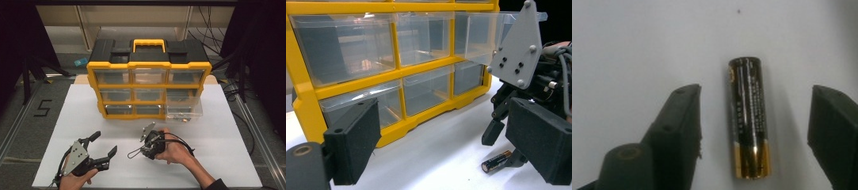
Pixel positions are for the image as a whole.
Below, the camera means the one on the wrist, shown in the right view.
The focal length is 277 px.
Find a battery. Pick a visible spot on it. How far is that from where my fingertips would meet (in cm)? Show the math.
Where the fingertips would meet: at (752, 108), depth ~ 11.2 cm
Battery: at (750, 118), depth ~ 11.0 cm
Ahead = object depth - fingertip depth = 11.0 - 11.2 = -0.2 cm
Right of the fingertips ~ -0.1 cm
Down from the fingertips ~ 0.4 cm
Total distance = sqrt(ahead**2 + right**2 + down**2) = sqrt((-0.2)**2 + (-0.1)**2 + 0.4**2) = 0.5 cm
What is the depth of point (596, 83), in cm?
12.5
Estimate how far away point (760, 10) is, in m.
0.13
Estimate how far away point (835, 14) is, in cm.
13.1
